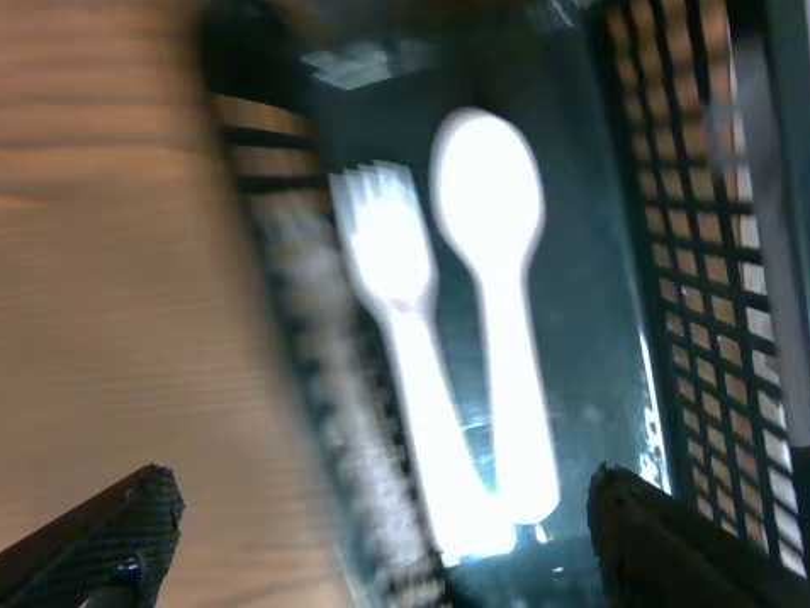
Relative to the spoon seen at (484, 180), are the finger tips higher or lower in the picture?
Lower.

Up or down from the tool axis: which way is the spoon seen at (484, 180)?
Up.

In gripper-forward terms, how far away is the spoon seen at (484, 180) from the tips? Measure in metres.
0.132 m.

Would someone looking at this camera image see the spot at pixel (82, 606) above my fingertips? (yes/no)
No.

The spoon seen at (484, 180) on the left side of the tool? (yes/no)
No.

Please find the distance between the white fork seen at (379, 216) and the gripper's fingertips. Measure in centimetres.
13.3 cm.

